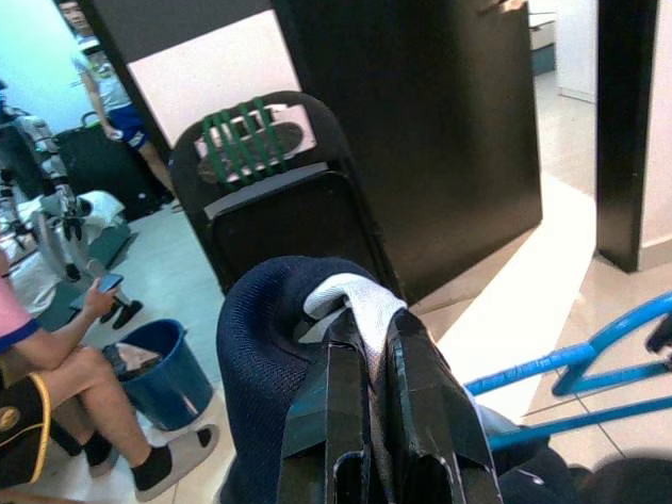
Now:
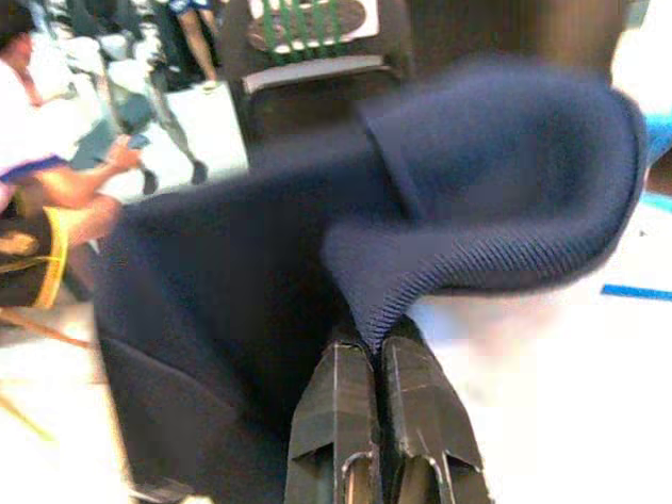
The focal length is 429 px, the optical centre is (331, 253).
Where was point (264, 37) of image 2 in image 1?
[214, 172]
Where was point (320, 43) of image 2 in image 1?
[266, 165]
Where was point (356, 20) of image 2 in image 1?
[294, 139]
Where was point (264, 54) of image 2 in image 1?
[217, 185]
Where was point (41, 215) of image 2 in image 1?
[23, 385]
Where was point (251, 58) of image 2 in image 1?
[206, 191]
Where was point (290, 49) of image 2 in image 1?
[239, 176]
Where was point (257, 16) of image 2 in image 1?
[203, 155]
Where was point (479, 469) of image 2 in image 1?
on the gripper
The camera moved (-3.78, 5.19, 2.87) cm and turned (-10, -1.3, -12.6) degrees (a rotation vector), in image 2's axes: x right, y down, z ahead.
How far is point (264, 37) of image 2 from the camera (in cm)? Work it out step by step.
Same point in image 1: (214, 172)
Lens distortion: small
Corrected for the turn = (214, 172) rotated by (10, 1.3, 12.6) degrees = (248, 68)
Disparity in y = 68 - 37 = 31 px
Pixels from centre = 68 - 253 = -185 px
Depth = (focal length * move down - pixels from centre * move ahead) / disparity = (429 * 5.19 - (-185) * 2.87) / 31 = (2226.51 - (-530.95)) / 31 = 2757.46 / 31 = 89.0 cm
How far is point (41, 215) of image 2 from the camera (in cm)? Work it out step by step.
Same point in image 1: (23, 385)
Lens distortion: small
Corrected for the turn = (23, 385) rotated by (10, 1.3, 12.6) degrees = (32, 240)
Disparity in y = 240 - 215 = 25 px
Pixels from centre = 240 - 253 = -13 px
Depth = (focal length * move down - pixels from centre * move ahead) / disparity = (429 * 5.19 - (-13) * 2.87) / 25 = (2226.51 - (-37.31)) / 25 = 2263.82 / 25 = 90.6 cm
